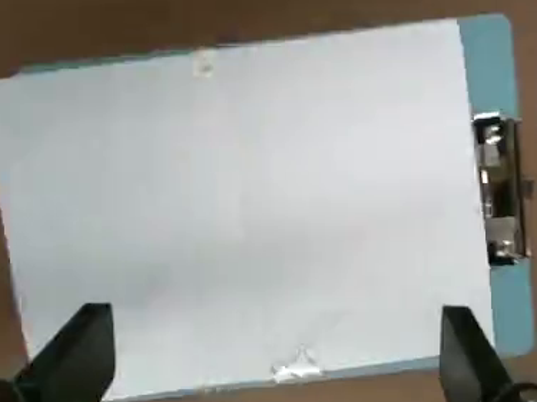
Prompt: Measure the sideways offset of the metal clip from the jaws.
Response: 12.6 centimeters right, roughly.

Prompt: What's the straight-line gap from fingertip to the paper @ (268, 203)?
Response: 19.5 centimeters, roughly.

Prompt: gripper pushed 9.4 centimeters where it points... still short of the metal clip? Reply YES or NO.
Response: YES

